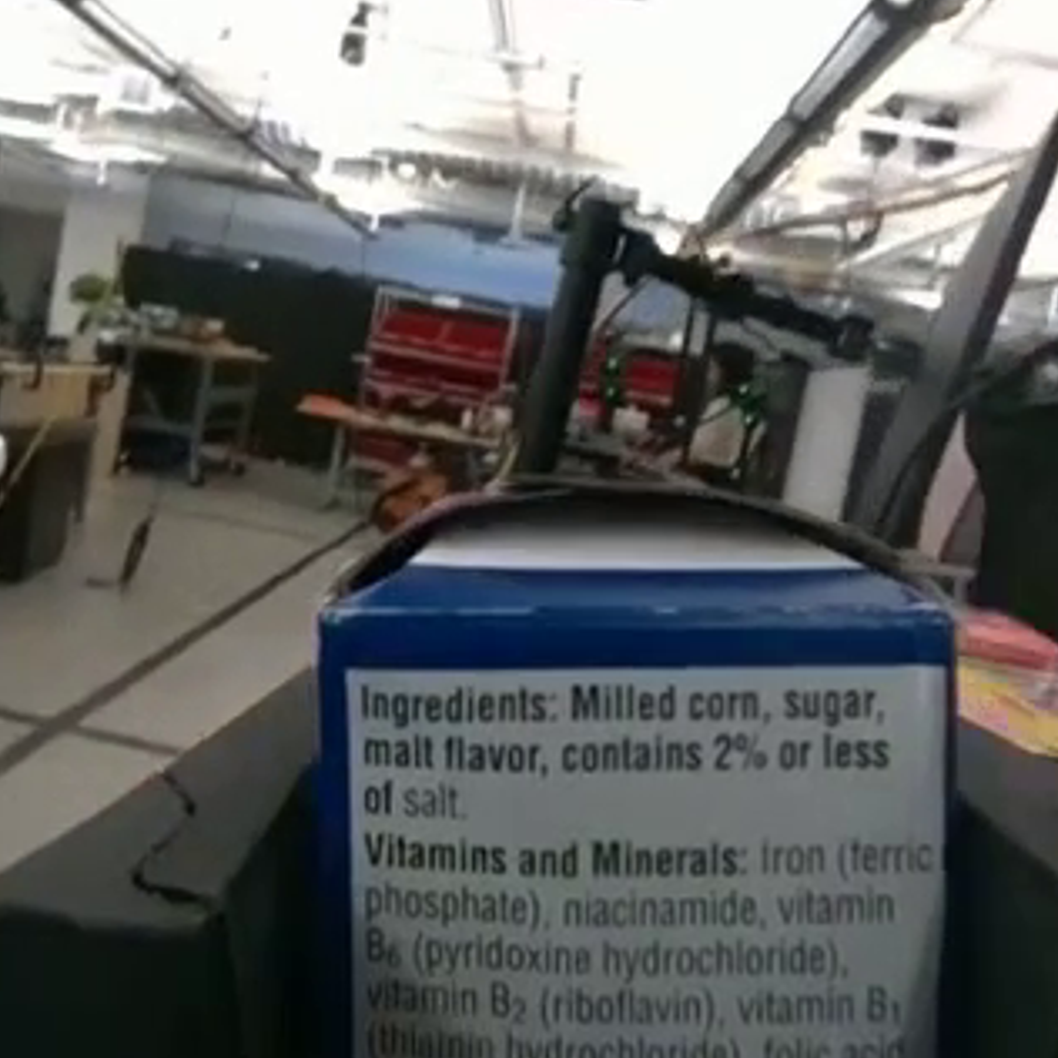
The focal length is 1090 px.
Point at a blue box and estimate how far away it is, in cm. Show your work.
Pixel: (631, 778)
Opposite edges: (319, 796), (949, 796)
Apparent span = 949 − 319 = 630 px
True span ≈ 4.2 cm
Depth = focal length × true span / apparent span = 1090 × 4.2 / 630 = 7.3 cm
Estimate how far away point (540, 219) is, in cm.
564.5
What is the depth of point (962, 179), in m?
5.092
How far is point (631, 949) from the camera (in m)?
0.073
